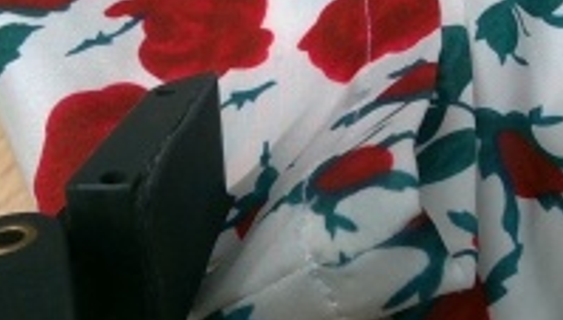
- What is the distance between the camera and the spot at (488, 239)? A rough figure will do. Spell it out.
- ninety-seven millimetres
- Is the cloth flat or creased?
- The cloth is creased, with several folds.
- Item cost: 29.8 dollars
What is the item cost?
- 29.8 dollars
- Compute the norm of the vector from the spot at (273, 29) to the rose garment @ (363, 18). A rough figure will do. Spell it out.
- nineteen millimetres
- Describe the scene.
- White fabric printed with red roses and blue-green leaves fills most of the view. A black gripper part with small holes sits in front of it at the lower left. A bit of light brown surface shows at the left edge.
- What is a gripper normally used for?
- It is used for grasping and holding objects.
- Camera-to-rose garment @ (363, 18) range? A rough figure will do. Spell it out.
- one hundred seventeen millimetres
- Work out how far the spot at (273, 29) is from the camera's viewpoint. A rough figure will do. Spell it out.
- one hundred twenty-three millimetres
